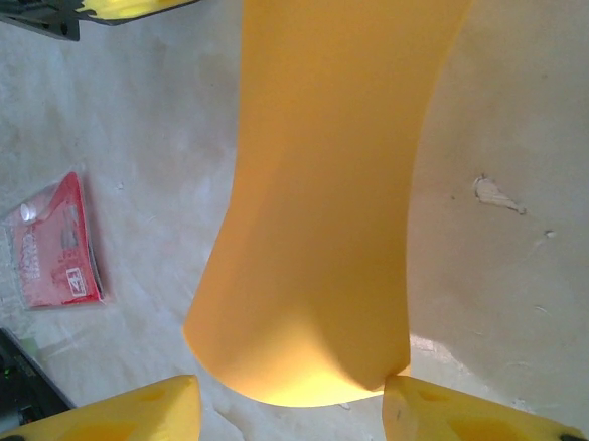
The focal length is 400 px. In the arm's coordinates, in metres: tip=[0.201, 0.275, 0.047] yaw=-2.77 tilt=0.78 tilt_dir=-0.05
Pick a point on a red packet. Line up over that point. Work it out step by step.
Red packet: pixel (53, 261)
Going straight down, the gripper lands at: (351, 360)
Offset right in the image ≈ -0.233 m
Offset up in the image ≈ -0.001 m
Image right, in the arm's axes = (cos(yaw), sin(yaw)) = (cos(-2.77), sin(-2.77)) = (-0.932, -0.363)
Image up, in the arm's axes = (-sin(yaw), cos(yaw)) = (0.363, -0.932)
Move = offset right * image right + offset up * image up = -0.233 * (-0.932, -0.363) + (-0.001) * (0.363, -0.932) = (0.217, 0.086) m
Goal = tip + move = (0.201, 0.275) + (0.217, 0.086) = (0.418, 0.361) m
Length of the move = sqrt(0.217^2 + 0.086^2) = 0.233 m
Already lined up (within 0.02 m)? 0.233 >= 0.02, so no
